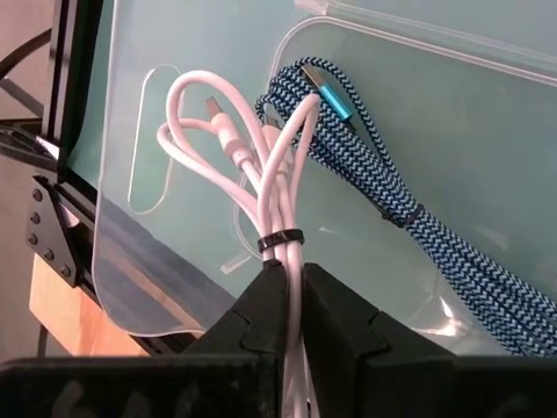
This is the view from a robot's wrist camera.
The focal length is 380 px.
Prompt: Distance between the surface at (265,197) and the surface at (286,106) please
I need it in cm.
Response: I'd say 6.0 cm.

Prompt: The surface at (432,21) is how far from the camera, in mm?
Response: That's 136 mm.

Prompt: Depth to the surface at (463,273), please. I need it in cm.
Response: The surface at (463,273) sits about 13.6 cm away.

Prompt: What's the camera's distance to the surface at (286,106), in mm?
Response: I'd say 152 mm.

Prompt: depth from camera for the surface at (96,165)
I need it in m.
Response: Roughly 0.238 m from the viewpoint.

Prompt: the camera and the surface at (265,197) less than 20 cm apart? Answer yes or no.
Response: Yes

